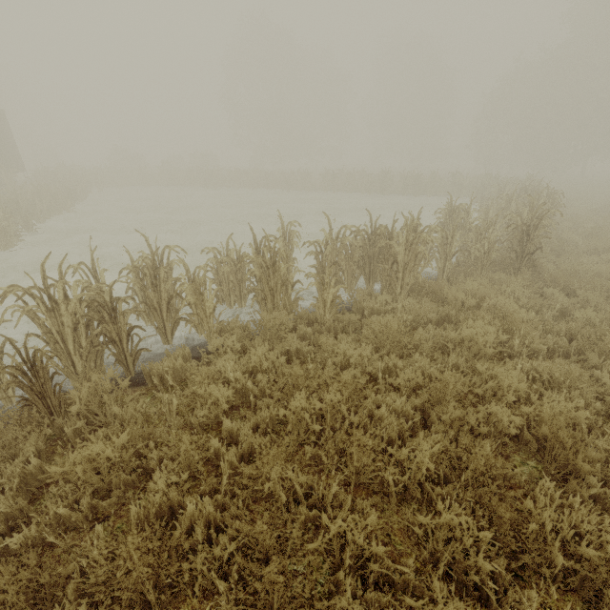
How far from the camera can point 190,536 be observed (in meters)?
2.76

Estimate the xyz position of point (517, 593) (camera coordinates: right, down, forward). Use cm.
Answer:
(151, 205, 217)

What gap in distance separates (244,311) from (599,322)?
22.4 ft

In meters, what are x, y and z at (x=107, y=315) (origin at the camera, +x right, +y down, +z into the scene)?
(-2.80, 0.16, 4.32)

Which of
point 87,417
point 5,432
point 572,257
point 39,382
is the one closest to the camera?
point 5,432

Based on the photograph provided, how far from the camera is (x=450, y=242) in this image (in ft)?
25.0

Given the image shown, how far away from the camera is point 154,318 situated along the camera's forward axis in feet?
16.9

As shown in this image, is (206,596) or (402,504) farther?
(402,504)

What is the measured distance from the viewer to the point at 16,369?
3.26 metres

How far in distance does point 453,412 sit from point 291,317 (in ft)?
9.61

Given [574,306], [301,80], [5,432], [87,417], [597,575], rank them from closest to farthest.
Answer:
[597,575], [5,432], [87,417], [574,306], [301,80]

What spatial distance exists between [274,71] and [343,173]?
22556 millimetres

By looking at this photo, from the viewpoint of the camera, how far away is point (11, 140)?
65.4 ft

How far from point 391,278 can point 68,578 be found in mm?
6590

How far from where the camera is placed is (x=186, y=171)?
2977 cm

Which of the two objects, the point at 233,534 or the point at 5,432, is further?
the point at 5,432

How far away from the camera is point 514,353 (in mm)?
5086

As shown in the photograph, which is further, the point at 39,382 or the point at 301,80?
the point at 301,80

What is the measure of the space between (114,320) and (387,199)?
74.4ft

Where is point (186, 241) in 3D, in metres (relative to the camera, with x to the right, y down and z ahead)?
(-5.33, -2.84, 13.69)
